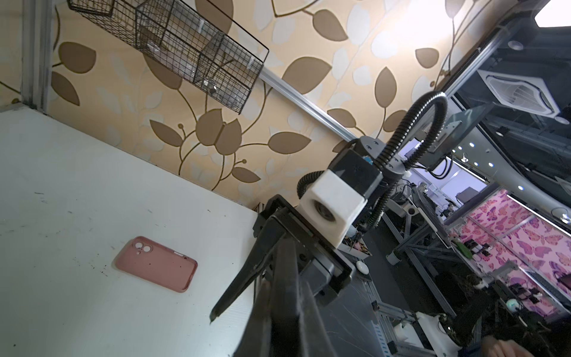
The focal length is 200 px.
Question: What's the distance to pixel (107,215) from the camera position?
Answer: 45.3 centimeters.

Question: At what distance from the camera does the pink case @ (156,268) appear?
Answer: 43.3 centimeters.

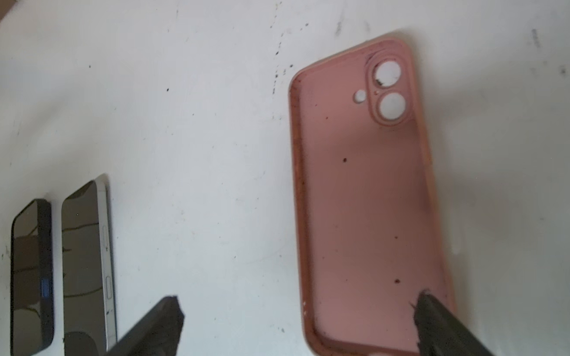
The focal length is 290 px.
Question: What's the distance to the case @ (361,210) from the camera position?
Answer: 15.7 centimeters.

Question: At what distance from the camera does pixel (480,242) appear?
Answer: 12.8 centimeters.

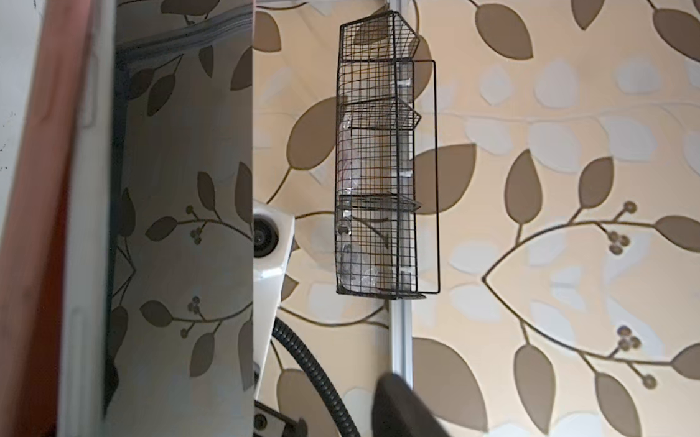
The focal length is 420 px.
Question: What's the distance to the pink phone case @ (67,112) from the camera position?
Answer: 4.9 centimeters.

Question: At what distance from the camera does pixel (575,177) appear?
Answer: 74.6 centimeters.

